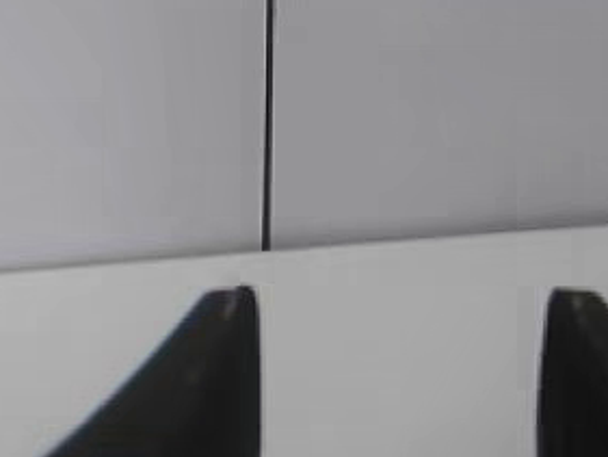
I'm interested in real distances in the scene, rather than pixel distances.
The distance separating pixel 336,425 and pixel 319,217 is roughly 142 mm.
The estimated depth of pixel 126,174 from the camera is 606 mm.
Looking at pixel 336,425 and pixel 319,217, what sits nearer the lens is pixel 336,425.
Pixel 5,289 has a depth from the camera of 635 mm.
From the viewpoint of this photo, pixel 511,414 is 557 mm away.
Pixel 561,102 appears at a camera distance of 619 mm.
The distance from the camera to pixel 83,256 is 635 mm.
